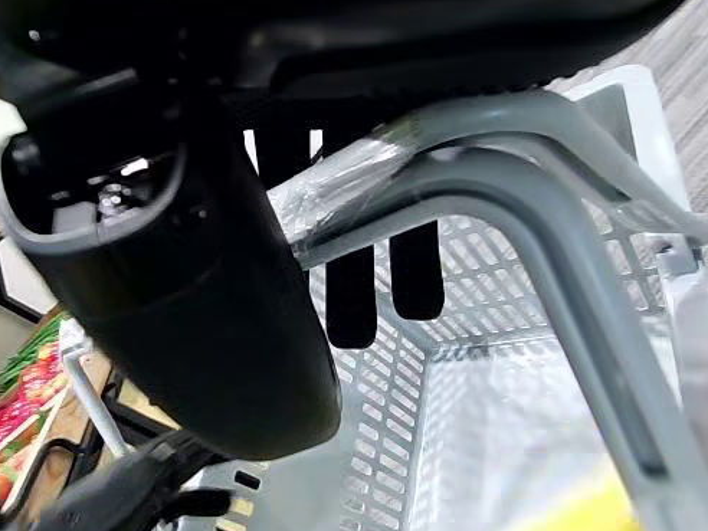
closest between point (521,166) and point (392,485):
point (521,166)
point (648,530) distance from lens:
10.3 centimeters
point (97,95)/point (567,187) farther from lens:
point (567,187)
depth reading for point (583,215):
7.9 centimeters
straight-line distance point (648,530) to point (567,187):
8.2 centimeters
